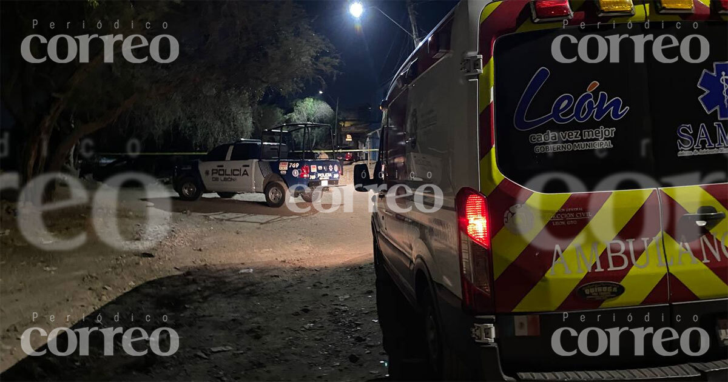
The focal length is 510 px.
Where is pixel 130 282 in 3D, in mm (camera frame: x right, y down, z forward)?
(-3048, 1198, 6598)

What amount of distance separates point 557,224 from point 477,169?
0.51 meters

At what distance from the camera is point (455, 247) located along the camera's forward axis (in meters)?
2.97

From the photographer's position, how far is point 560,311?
8.99 ft

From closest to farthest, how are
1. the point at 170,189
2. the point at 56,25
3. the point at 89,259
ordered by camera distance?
1. the point at 89,259
2. the point at 56,25
3. the point at 170,189

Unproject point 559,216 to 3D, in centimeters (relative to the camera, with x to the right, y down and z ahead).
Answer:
(105, 14, 272)

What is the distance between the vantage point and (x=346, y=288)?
6691 millimetres

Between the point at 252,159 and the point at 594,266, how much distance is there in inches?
500

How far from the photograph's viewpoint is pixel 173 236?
32.4 feet

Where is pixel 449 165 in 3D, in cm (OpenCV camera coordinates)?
(53, -16, 313)

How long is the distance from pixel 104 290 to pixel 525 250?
5.31 m

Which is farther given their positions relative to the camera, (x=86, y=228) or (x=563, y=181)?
(x=86, y=228)

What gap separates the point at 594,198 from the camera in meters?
2.75

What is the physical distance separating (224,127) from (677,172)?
2692 cm

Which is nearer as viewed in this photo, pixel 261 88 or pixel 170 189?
pixel 261 88

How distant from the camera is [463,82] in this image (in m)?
2.90

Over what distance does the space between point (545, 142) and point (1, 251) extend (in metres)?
7.73

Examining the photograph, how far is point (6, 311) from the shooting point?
17.0ft

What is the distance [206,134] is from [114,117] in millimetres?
16366

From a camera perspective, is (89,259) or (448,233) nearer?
(448,233)

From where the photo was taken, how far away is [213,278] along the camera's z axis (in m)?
7.17

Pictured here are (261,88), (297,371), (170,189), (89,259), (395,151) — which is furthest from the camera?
(170,189)

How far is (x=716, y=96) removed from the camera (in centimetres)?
289
